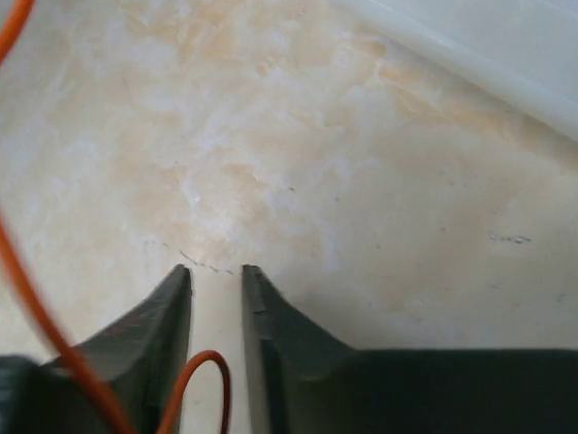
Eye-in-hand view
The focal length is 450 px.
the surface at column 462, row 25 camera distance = 0.13 meters
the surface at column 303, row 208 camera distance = 0.17 meters
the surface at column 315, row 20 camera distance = 0.19 meters
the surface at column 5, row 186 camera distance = 0.23 meters
